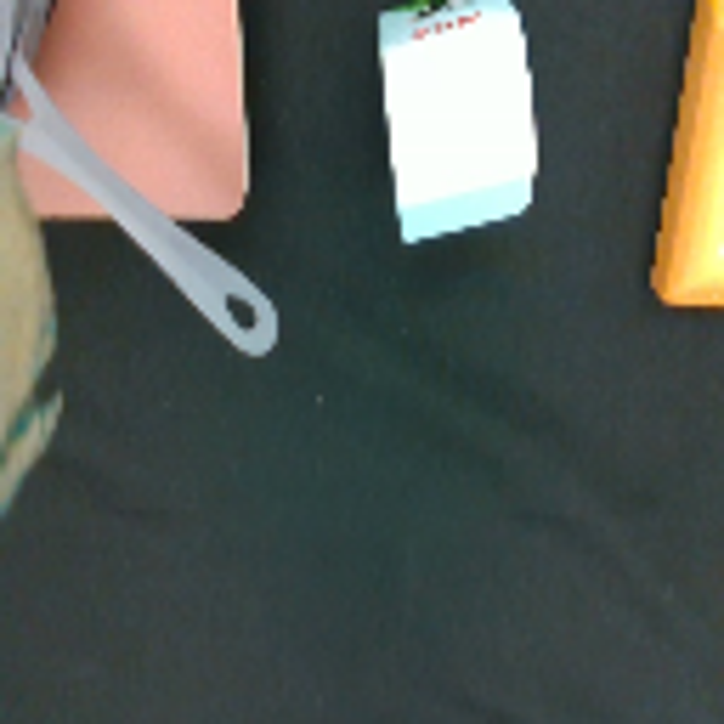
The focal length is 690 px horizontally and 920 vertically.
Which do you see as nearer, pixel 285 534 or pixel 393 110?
pixel 393 110

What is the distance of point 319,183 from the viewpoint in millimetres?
304

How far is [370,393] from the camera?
1.105 ft

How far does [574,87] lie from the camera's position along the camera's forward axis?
0.30 meters

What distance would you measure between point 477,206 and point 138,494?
202 mm

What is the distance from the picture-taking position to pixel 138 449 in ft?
1.12

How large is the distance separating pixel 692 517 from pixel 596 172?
0.15m

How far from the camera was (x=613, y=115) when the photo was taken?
30.1cm

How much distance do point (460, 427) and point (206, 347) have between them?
128 mm

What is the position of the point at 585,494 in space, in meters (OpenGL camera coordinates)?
(0.117, -0.049, -0.361)

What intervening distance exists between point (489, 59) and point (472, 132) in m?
0.02

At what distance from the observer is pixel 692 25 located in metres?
0.29

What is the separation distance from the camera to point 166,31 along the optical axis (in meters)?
0.28

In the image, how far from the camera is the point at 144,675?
0.38 metres

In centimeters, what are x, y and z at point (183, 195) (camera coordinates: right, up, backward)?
(-7.5, 5.5, -29.4)

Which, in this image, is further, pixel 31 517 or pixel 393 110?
pixel 31 517

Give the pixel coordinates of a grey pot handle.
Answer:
(155, 240)
